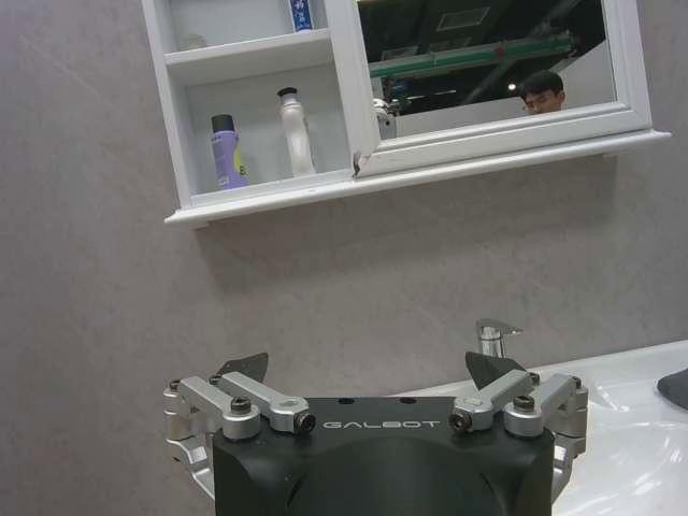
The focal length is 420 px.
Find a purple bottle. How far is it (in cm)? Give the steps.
Location: (230, 169)
Edges: (218, 115), (234, 187)
Size in the image = √((234 - 218)² + (187 - 115)²) = 74 px
Physical size ≈ 11.7 cm
Depth = focal length · physical size / size in the image = 420 · 11.7 / 74 = 66.4 cm
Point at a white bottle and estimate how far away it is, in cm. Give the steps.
Location: (292, 110)
Edges: (287, 89), (304, 174)
Size in the image = √((304 - 287)² + (174 - 89)²) = 87 px
Physical size ≈ 14.0 cm
Depth = focal length · physical size / size in the image = 420 · 14.0 / 87 = 67.6 cm
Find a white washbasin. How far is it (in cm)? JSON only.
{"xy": [631, 472], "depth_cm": 63.3}
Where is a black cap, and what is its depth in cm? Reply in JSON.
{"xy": [223, 123], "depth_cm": 66.1}
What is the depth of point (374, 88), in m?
0.67
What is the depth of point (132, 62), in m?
0.74
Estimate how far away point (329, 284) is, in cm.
76.4
